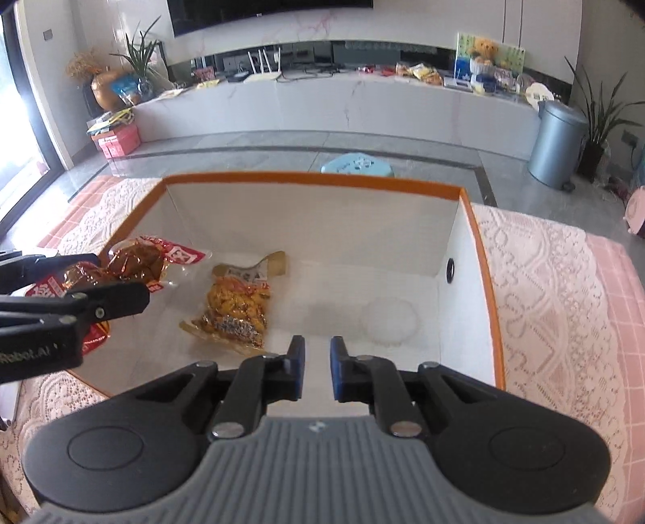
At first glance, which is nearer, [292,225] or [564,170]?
[292,225]

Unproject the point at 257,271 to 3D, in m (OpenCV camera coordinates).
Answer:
(-0.063, 0.000, 0.303)

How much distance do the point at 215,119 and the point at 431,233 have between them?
1.706 metres

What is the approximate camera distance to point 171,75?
1.567 m

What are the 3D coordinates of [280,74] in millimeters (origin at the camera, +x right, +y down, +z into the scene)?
(-206, -1056, 1362)

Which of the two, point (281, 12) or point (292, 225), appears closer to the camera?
point (292, 225)

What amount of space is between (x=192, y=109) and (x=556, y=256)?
187.2cm

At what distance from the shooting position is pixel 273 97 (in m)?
1.390

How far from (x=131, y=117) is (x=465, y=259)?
2.190 metres

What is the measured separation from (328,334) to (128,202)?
449 mm

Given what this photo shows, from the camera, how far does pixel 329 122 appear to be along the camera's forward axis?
1.443 meters

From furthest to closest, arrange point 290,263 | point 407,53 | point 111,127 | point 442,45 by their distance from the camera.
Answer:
point 111,127 → point 407,53 → point 442,45 → point 290,263

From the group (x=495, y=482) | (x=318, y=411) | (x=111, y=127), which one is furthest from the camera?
(x=111, y=127)

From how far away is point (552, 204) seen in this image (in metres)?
1.015

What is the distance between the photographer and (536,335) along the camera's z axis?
248 millimetres

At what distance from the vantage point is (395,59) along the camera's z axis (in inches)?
52.48

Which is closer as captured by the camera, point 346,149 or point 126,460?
point 126,460

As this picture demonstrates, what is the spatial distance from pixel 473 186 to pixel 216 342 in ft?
3.928

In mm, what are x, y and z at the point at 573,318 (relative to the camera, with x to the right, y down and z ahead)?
(291, 53, 252)

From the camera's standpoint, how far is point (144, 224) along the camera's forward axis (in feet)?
0.839

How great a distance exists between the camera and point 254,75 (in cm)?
141.6

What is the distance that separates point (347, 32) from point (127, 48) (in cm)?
150.3

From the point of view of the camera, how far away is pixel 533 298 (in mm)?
277
